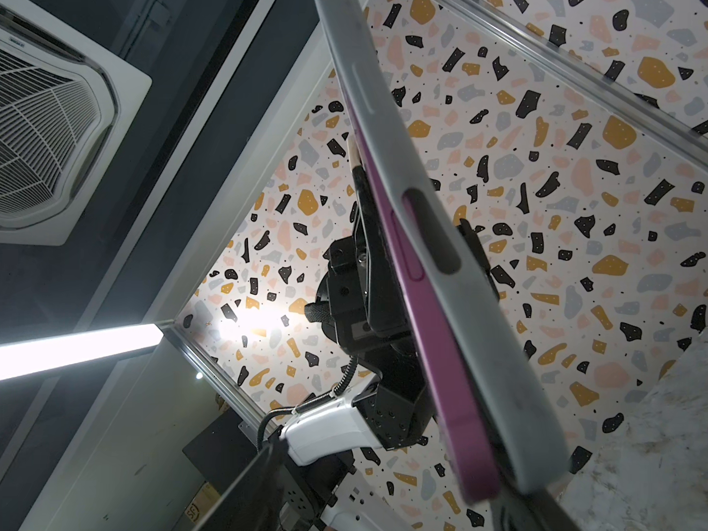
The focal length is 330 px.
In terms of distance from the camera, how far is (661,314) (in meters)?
0.588

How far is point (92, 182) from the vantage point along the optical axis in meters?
1.818

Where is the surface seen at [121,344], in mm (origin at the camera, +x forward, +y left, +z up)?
(781, 507, -165)

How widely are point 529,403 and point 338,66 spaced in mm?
91

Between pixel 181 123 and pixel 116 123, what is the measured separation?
33.0cm

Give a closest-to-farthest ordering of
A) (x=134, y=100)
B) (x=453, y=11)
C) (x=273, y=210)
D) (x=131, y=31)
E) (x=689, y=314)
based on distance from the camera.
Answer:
(x=689, y=314)
(x=453, y=11)
(x=273, y=210)
(x=134, y=100)
(x=131, y=31)

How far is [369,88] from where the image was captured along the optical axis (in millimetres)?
85

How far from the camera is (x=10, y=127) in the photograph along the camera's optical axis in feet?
4.671

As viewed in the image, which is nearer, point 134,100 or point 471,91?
point 471,91

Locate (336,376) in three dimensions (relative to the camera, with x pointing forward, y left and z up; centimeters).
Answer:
(82.0, 3.8, -25.9)

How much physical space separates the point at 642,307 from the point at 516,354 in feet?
2.529

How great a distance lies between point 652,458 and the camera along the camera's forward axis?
17.53 inches

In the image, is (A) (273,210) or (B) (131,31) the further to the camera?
(B) (131,31)

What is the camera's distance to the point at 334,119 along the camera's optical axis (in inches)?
33.98

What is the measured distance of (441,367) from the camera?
0.065 m

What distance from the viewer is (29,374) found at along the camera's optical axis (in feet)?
2.039

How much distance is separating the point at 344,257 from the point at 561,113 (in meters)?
0.702

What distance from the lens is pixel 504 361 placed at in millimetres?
61

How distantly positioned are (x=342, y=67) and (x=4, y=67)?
184.0 centimetres

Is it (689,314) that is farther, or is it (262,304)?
(262,304)

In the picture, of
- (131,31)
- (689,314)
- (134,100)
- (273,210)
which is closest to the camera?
(689,314)

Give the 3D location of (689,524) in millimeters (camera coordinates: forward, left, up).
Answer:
(346, -400, -289)

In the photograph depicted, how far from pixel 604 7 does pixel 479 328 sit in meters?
0.719
